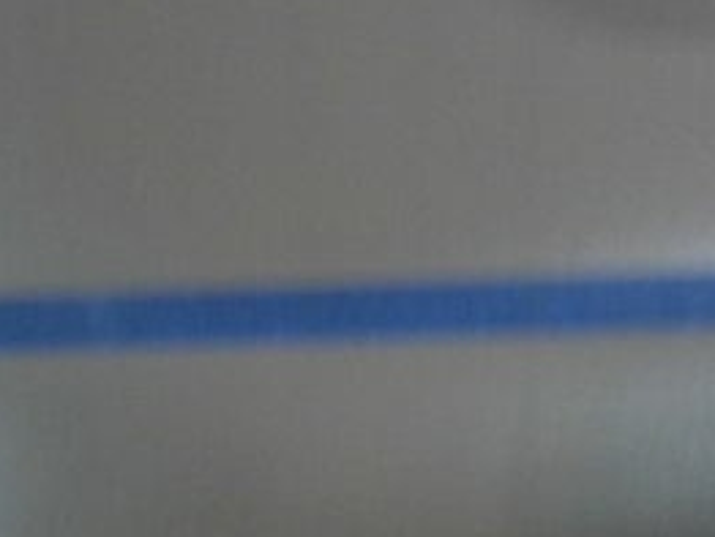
Does the gap between the lens and the spot at (135, 124) exceed 100 millimetres?
(1) Yes (2) No
(1)

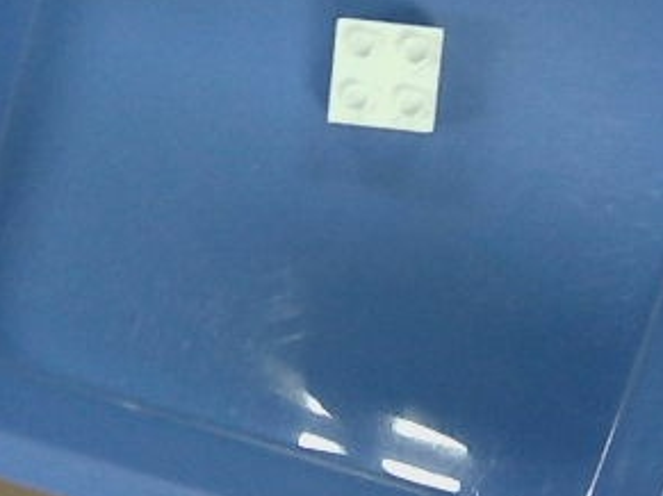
Does the gap between the lens and the spot at (320, 319) exceed 200 millimetres?
(1) Yes (2) No
(1)

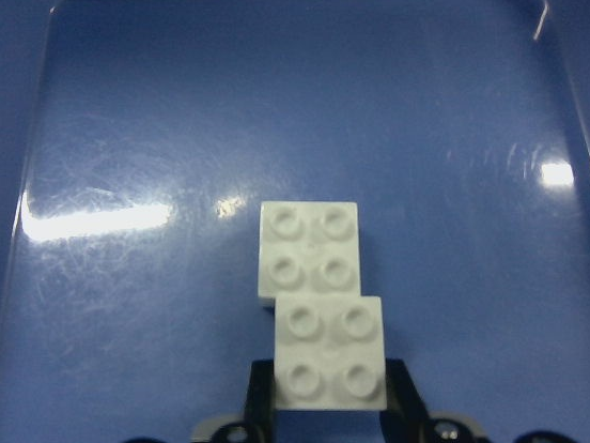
Does the gap between the lens and the spot at (390, 372) exceed 270 millimetres?
(1) No (2) Yes
(1)

